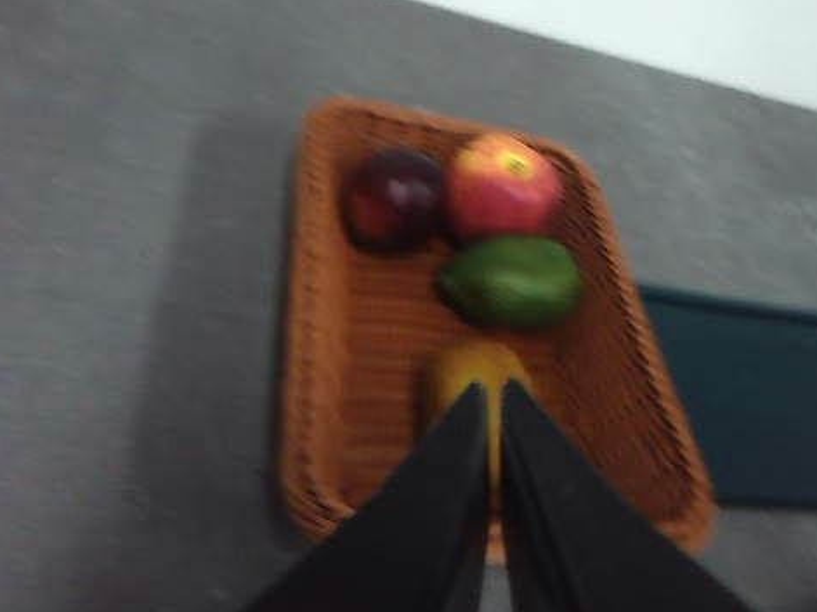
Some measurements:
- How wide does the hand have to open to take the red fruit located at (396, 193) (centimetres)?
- about 5.7 cm
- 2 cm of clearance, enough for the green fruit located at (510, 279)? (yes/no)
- no
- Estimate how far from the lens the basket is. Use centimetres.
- about 43.7 cm
